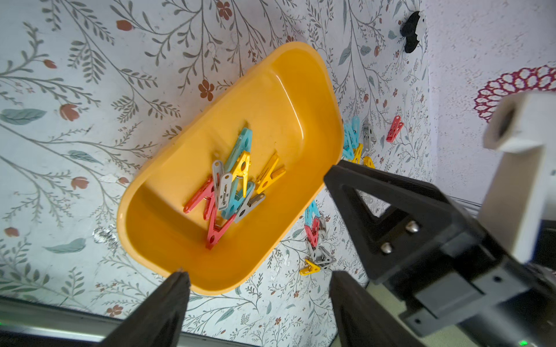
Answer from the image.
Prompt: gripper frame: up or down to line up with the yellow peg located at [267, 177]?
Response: Down.

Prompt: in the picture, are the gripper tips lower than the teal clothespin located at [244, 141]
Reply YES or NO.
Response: YES.

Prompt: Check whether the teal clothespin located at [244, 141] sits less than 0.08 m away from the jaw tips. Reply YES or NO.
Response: NO.

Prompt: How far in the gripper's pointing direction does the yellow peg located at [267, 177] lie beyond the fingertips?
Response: 0.171 m.

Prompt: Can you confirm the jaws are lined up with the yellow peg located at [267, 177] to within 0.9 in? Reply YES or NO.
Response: NO.

